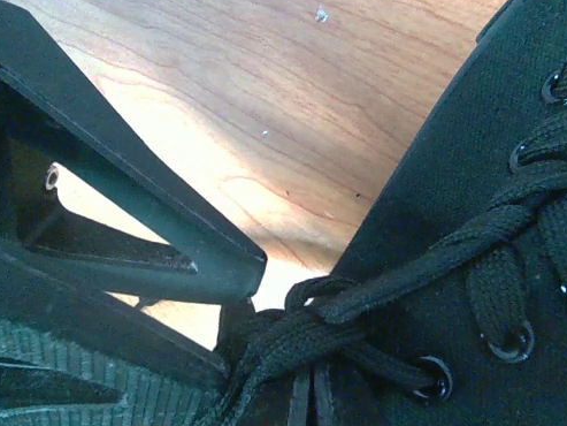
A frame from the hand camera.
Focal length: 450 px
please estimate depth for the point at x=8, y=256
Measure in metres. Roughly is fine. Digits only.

0.07

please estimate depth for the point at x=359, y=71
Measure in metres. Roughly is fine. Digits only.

0.16

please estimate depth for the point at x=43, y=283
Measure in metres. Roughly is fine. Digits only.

0.07

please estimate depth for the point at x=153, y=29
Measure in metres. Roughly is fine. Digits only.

0.23

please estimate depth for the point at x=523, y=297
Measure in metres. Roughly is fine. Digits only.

0.08

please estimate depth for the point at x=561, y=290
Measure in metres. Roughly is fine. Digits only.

0.08

